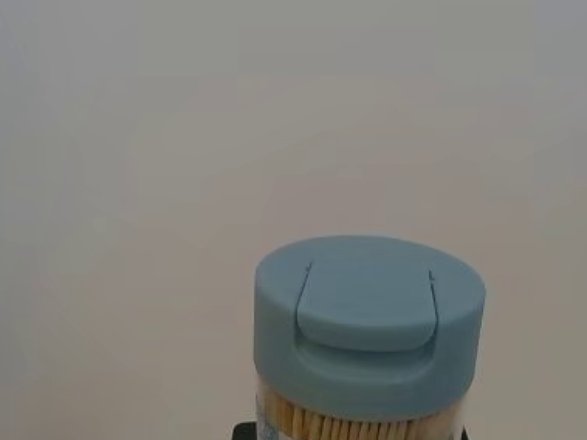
The distance from the camera to point (583, 248) is 32 cm.
In this image, the depth of point (147, 104) is roughly 33 cm.
Relative to the camera, point (347, 233) sits at a depth of 34 cm.
